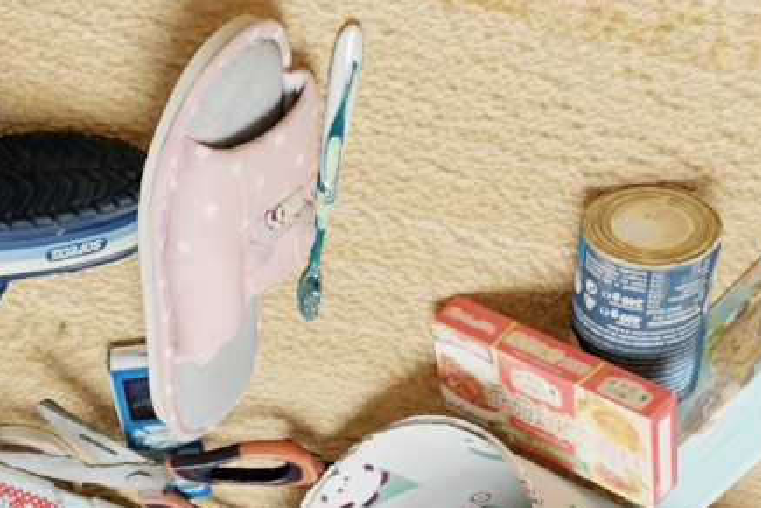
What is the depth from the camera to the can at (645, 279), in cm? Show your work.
Opposite edges: (662, 186), (630, 371)
True size across the line of sight ≈ 10.5 cm
Apparent size = √((662 − 630)² + (371 − 186)²) = 188 px
Focal length ≈ 1610 px
Depth = focal length × true size ÷ apparent size = 1610 × 10.5 ÷ 188 = 89.9 cm
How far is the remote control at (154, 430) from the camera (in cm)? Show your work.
Opposite edges: (109, 347), (197, 498)
True size across the line of sight ≈ 10.9 cm
Apparent size = √((197 − 109)² + (498 − 347)²) = 175 px
Depth = focal length × true size ÷ apparent size = 1610 × 10.9 ÷ 175 = 100.3 cm
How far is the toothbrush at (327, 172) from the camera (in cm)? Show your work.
Opposite edges: (352, 20), (303, 318)
True size across the line of sight ≈ 16.5 cm
Apparent size = √((352 − 303)² + (318 − 20)²) = 302 px
Depth = focal length × true size ÷ apparent size = 1610 × 16.5 ÷ 302 = 88.0 cm
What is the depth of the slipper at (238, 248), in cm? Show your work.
Opposite edges: (240, 16), (211, 431)
True size across the line of sight ≈ 22.3 cm
Apparent size = √((240 − 211)² + (431 − 16)²) = 416 px
Depth = focal length × true size ÷ apparent size = 1610 × 22.3 ÷ 416 = 86.3 cm
